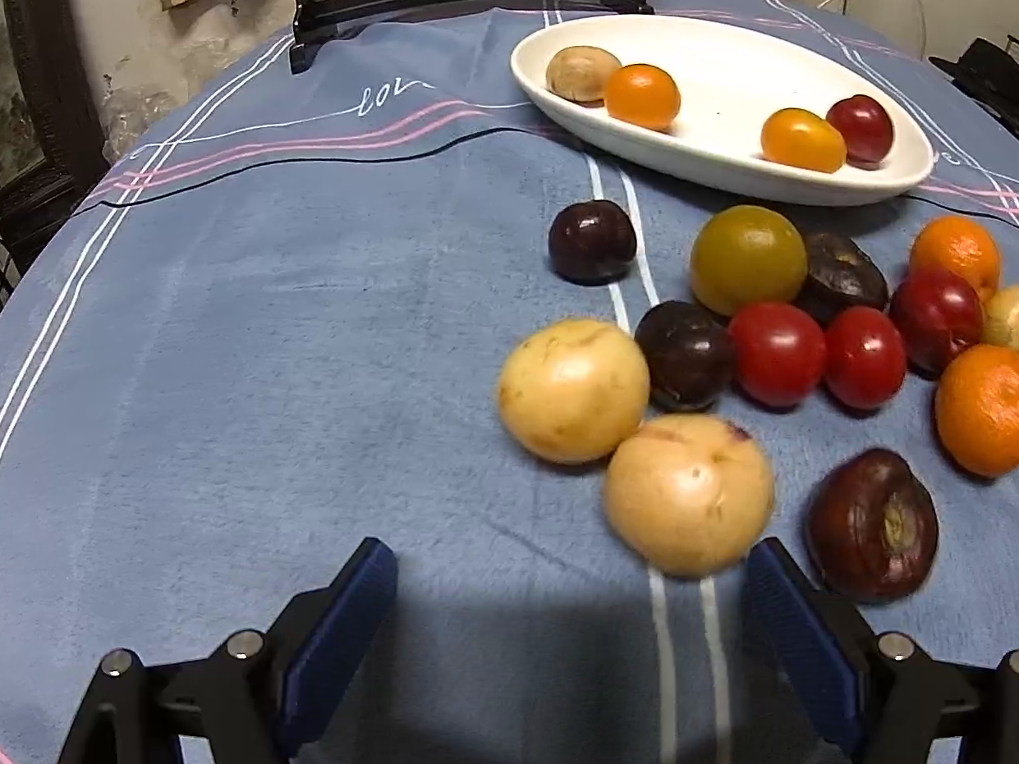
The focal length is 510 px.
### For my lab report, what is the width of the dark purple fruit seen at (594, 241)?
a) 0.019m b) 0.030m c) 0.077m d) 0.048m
b

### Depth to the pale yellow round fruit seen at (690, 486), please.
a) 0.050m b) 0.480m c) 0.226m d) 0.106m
d

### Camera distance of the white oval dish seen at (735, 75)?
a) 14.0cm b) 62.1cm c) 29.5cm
c

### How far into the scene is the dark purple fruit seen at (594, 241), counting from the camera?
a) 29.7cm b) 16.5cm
b

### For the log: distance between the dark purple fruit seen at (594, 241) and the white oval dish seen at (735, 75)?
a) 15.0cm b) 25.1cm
b

